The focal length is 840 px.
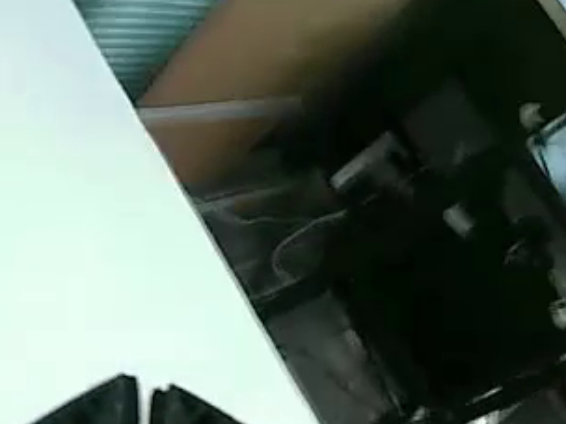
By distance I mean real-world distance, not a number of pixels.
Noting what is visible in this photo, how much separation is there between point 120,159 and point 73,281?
0.417 ft

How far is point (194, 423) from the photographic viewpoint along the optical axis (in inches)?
4.83

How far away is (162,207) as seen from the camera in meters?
0.609

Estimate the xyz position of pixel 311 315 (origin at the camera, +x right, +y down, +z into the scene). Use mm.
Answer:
(60, 214, 1760)

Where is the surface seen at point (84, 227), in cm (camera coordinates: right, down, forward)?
(-13.0, 1.0, 54.7)

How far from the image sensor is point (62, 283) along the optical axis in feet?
1.666

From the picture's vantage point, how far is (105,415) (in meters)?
0.120

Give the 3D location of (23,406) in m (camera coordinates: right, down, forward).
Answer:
(-0.139, 0.105, 0.436)

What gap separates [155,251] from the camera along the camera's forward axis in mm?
577

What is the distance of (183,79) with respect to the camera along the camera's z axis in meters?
1.265

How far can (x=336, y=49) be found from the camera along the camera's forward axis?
145.1 centimetres

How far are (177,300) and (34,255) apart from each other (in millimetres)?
104

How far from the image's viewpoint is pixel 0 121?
0.557 metres

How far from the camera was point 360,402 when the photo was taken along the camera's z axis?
1699 millimetres
